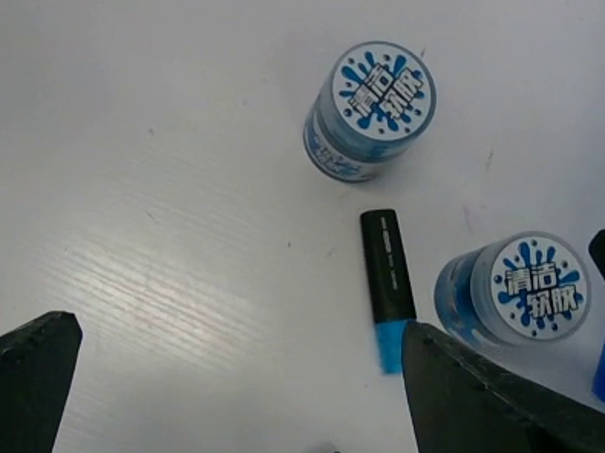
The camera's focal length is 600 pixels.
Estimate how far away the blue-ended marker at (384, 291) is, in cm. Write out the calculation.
Physical size ≈ 2.6 cm
Opposite edges: (369, 294), (410, 287)
Apparent size = √((410 - 369)² + (294 - 287)²) = 42 px
Distance from the camera = focal length · physical size / apparent size = 600 · 2.6 / 42 = 37.1 cm
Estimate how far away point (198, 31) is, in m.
0.404
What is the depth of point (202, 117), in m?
0.395
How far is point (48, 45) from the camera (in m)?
0.389
